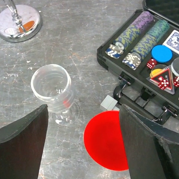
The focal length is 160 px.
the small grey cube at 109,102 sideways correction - 58 mm to the right.
